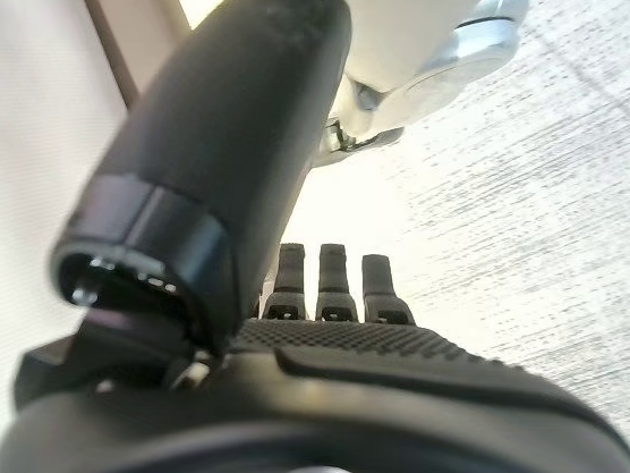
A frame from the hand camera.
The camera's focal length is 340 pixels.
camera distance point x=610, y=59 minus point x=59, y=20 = 155 mm.
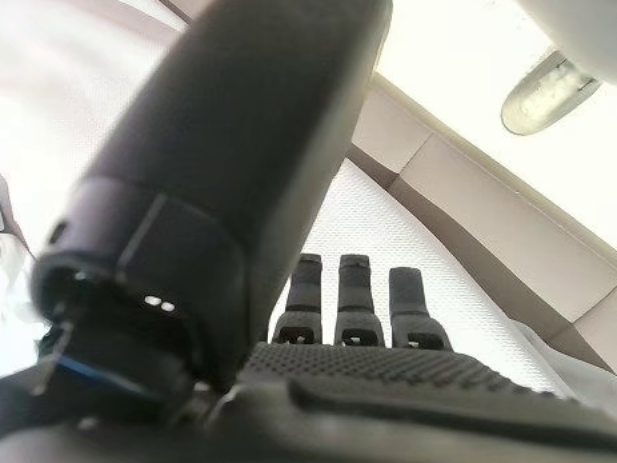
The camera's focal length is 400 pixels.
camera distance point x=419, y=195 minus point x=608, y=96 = -89 mm.
